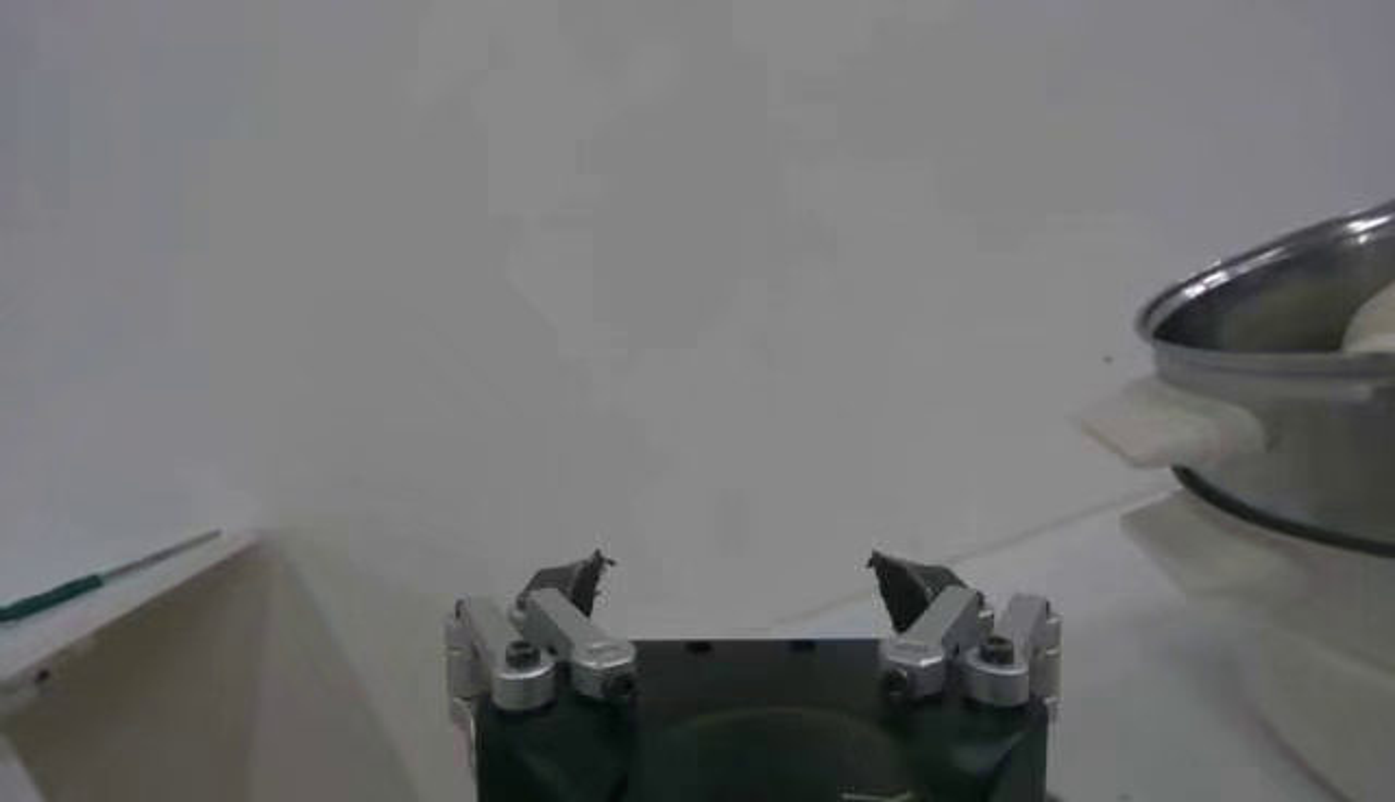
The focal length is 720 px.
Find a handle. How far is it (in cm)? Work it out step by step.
Position in the image: (1160, 423)
Opposite edges: (1080, 422), (1260, 422)
Size in pixels = 1260 - 1080 = 180 px
Real size ≈ 7.4 cm
Distance from the camera = focal length · real size / size in pixels = 720 · 7.4 / 180 = 29.6 cm
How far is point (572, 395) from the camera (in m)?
0.621
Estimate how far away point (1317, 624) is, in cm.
29.7
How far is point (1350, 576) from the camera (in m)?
0.271
